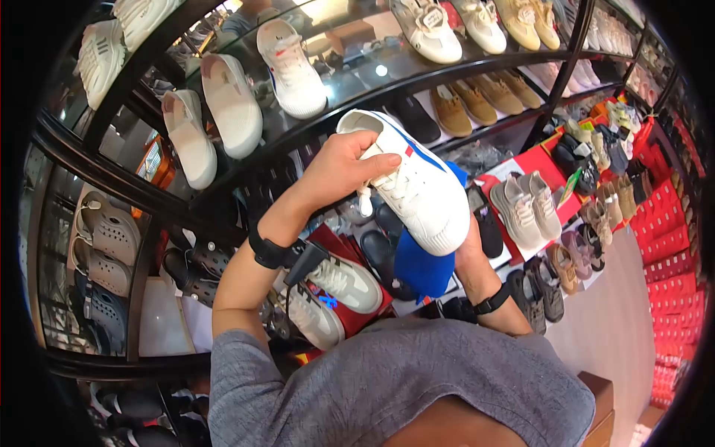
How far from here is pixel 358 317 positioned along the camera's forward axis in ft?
1.856

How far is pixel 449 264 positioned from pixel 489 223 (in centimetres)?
37.1

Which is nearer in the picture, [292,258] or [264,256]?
[264,256]

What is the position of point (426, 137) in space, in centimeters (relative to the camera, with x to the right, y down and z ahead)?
(17.1, -26.5, 61.3)

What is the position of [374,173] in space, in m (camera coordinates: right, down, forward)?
(0.007, -0.059, 0.241)

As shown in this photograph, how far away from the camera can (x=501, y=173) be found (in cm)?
66.9

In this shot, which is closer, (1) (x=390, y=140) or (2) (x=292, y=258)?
(1) (x=390, y=140)

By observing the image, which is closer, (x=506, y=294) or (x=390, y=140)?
(x=390, y=140)

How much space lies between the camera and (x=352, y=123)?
13.16 inches

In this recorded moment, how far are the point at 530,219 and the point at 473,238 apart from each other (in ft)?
1.372

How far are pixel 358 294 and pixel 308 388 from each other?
33.0cm

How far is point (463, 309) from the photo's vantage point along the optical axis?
1.056 feet

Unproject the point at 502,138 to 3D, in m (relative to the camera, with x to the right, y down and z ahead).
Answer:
(0.691, -0.462, 0.960)

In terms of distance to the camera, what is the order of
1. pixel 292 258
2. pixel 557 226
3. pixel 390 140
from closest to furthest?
1. pixel 390 140
2. pixel 292 258
3. pixel 557 226

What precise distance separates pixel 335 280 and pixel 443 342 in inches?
12.72

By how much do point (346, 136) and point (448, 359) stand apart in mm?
272

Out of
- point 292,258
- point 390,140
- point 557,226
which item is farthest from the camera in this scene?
point 557,226

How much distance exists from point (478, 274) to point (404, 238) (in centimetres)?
12.4

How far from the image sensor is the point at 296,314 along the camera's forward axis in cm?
49.9

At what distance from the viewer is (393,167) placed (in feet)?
0.806

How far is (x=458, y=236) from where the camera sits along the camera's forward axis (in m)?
0.259

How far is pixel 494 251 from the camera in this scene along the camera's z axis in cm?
61.2

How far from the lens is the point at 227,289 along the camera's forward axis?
0.836ft
